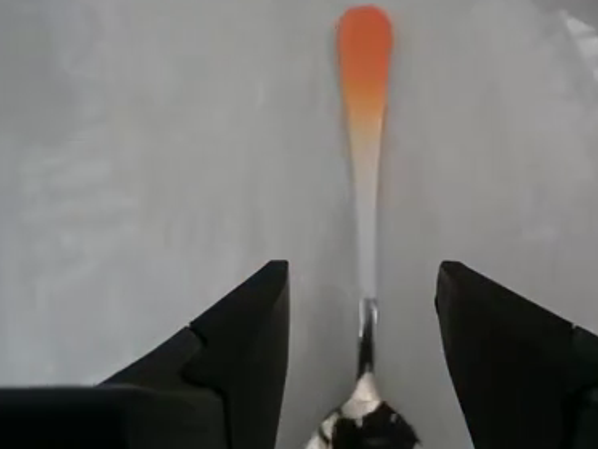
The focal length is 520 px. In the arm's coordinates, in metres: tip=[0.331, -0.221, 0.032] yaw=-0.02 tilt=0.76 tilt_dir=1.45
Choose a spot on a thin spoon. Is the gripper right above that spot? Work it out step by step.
Thin spoon: at (363, 444)
Going straight down, the gripper lands at: (342, 312)
Error right in the picture ≈ 0.004 m
Error up in the picture ≈ -0.032 m
Picture right, in the arm's axes = (cos(yaw), sin(yaw)) = (cos(-0.02), sin(-0.02)) = (1.000, -0.020)
Picture up, in the arm's axes = (-sin(yaw), cos(yaw)) = (0.020, 1.000)
Move = error right × picture right + error up × picture up = 0.004 × (1.000, -0.020) + (-0.032) × (0.020, 1.000) = (0.003, -0.032) m
New position = tip + move = (0.331, -0.221) + (0.003, -0.032) = (0.334, -0.253) m
Distance to move = √(0.003² + (-0.032)²) = 0.032 m
Lined up (within 0.02 m)? 0.032 ≥ 0.02, so no
